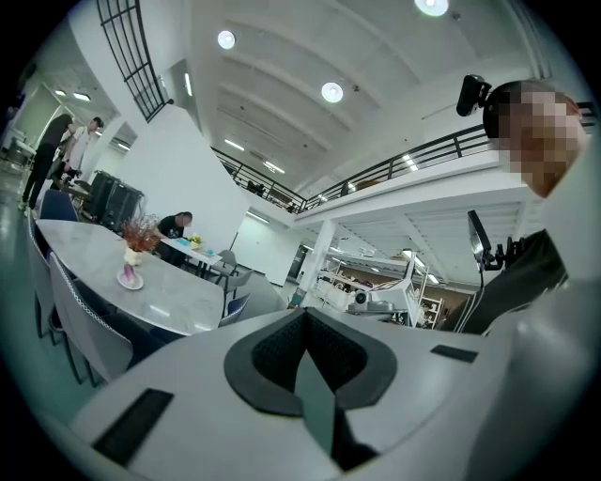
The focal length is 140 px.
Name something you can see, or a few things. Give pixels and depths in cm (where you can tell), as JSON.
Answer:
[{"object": "railed mezzanine", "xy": [414, 160]}, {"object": "white column", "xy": [319, 254], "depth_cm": 313.1}]

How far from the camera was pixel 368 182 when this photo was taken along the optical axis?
2871 mm

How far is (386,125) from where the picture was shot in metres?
3.429

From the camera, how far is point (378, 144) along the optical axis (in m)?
4.124

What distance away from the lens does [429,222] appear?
208.9 cm

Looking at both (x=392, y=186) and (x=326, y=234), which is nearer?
(x=392, y=186)

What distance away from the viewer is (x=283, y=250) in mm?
6144

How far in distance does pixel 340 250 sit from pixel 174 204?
12.543ft

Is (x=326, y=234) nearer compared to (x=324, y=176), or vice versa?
(x=326, y=234)

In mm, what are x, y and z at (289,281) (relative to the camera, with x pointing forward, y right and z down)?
(6343, -597, 1964)

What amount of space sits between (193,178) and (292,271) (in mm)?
5138

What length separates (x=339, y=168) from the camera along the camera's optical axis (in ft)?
18.922

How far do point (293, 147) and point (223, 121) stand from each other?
138.57 inches

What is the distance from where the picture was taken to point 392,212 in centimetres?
198.0

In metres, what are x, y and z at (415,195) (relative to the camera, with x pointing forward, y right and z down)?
(1.530, 1.473, -0.560)

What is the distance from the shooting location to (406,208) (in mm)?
1719

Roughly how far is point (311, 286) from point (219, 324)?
262.3 cm

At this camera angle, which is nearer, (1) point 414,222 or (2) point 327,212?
(1) point 414,222
